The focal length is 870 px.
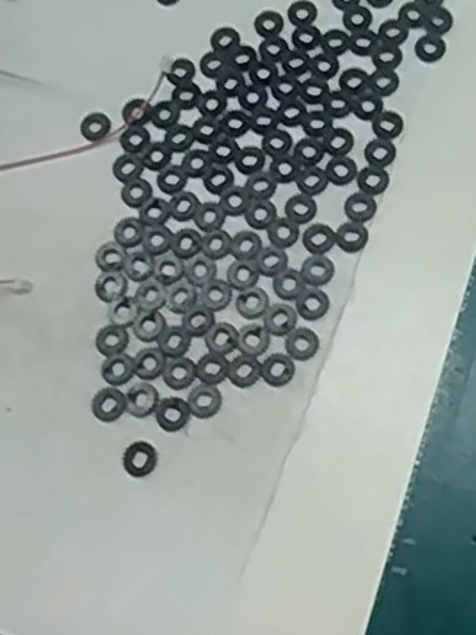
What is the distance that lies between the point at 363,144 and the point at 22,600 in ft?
0.587

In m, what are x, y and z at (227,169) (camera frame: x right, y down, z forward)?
(-0.003, -0.051, 0.297)

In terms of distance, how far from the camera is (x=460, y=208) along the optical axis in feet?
0.914

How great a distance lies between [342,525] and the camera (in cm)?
26.2

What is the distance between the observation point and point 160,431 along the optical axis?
0.901 ft

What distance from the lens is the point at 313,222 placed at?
28.6 centimetres

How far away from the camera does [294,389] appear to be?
273 millimetres

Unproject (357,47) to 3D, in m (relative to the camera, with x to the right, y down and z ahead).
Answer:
(0.043, -0.096, 0.301)

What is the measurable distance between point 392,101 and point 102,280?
116 mm

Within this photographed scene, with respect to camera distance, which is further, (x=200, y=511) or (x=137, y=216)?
(x=137, y=216)

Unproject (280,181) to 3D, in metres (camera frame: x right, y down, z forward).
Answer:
(0.015, -0.047, 0.292)

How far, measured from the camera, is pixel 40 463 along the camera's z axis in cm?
27.8

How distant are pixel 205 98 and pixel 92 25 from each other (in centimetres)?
5.4

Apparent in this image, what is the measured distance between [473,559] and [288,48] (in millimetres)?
181

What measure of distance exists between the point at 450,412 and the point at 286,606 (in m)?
0.075

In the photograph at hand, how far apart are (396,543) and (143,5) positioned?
8.22 inches

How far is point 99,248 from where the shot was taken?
29.5cm

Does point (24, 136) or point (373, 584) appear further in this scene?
point (24, 136)

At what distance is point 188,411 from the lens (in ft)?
0.900

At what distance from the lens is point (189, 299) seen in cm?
28.6
